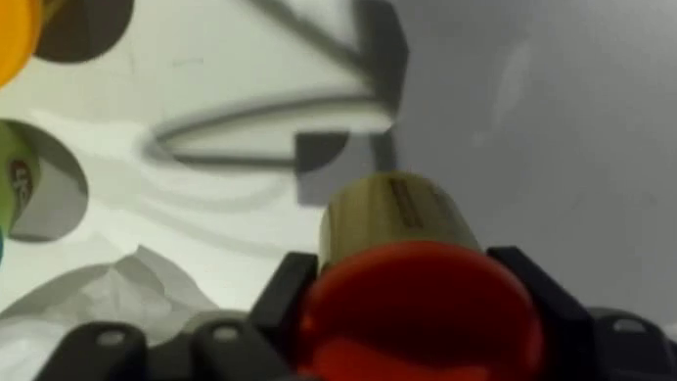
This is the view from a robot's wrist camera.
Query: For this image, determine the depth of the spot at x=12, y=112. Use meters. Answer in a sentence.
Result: The camera is separated from the spot at x=12, y=112 by 0.249 meters.
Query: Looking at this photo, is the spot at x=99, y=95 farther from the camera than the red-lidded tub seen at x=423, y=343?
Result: yes
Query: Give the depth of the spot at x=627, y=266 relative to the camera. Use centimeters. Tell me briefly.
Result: The spot at x=627, y=266 is at a depth of 27.7 centimeters.
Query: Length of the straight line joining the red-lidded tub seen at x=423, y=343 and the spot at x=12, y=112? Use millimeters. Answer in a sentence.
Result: The 3D distance between the red-lidded tub seen at x=423, y=343 and the spot at x=12, y=112 comes to 182 millimeters.
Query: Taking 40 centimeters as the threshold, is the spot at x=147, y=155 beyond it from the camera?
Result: no
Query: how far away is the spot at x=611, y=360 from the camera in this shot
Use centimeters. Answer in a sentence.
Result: In this image, the depth of the spot at x=611, y=360 is roughly 11.6 centimeters.
